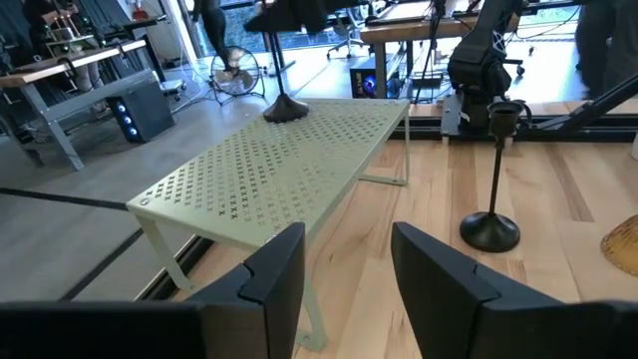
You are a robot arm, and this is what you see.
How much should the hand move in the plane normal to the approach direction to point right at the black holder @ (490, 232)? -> right: 202 millimeters and down: 141 millimeters
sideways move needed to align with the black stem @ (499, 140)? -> right: 180 millimeters
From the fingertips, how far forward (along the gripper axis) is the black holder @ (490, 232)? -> about 262 millimeters
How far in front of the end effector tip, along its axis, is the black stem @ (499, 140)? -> about 243 millimeters
